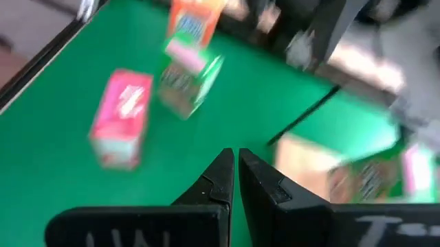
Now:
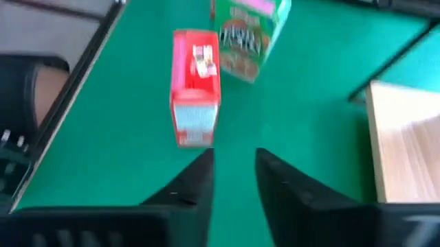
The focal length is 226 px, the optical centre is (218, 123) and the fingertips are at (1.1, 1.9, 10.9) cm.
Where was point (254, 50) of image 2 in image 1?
[188, 95]
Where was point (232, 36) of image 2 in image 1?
[171, 80]
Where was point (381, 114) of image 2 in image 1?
[289, 162]
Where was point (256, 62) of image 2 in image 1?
[189, 104]
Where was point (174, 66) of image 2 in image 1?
[104, 103]
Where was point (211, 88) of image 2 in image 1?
[130, 127]
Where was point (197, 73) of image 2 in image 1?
[123, 112]
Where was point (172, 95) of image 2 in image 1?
[93, 128]
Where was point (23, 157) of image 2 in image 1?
out of view
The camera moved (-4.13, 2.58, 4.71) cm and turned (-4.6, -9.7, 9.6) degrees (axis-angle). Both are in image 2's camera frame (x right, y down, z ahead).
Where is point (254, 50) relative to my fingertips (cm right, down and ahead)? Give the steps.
Same point in image 1: (188, 95)
Lens distortion: small
Corrected for the turn = (188, 95) rotated by (4.6, 9.7, -9.6) degrees = (220, 79)
Disparity in x = 220 - 254 = -34 px
Pixels from centre = 220 - 218 = 2 px
Depth = (focal length · move right - pixels from centre · move ahead) / disparity = (226 · (-4.13) - 2 · 4.71) / (-34) = (-933.38 - 9.42) / (-34) = -942.8 / (-34) = 27.7 cm
Right of the camera = (x - centre x) · depth / focal length = (254 - 218) · 27.7 / 226 = 4.4 cm
Down from the camera = (y - centre y) · depth / focal length = (50 - 123) · 27.7 / 226 = -8.9 cm
From the fingertips = (right, down, depth) - fingertips = (4.4, -8.9, 27.7) - (1.1, 1.9, 10.9) = (3.3, -10.8, 16.8) cm
If I closed now, would that point be between the fingertips? no
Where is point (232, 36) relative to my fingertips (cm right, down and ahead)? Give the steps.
Same point in image 1: (171, 80)
Lens distortion: small
Corrected for the turn = (171, 80) rotated by (4.6, 9.7, -9.6) degrees = (201, 67)
Disparity in x = 201 - 232 = -31 px
Pixels from centre = 201 - 218 = -17 px
Depth = (focal length · move right - pixels from centre · move ahead) / disparity = (226 · (-4.13) - (-17) · 4.71) / (-31) = (-933.38 - (-80.07)) / (-31) = -853.31 / (-31) = 27.5 cm
Right of the camera = (x - centre x) · depth / focal length = (232 - 218) · 27.5 / 226 = 1.7 cm
Down from the camera = (y - centre y) · depth / focal length = (36 - 123) · 27.5 / 226 = -10.6 cm
From the fingertips = (right, down, depth) - fingertips = (1.7, -10.6, 27.5) - (1.1, 1.9, 10.9) = (0.6, -12.5, 16.6) cm
If I closed now, would that point be between the fingertips? no
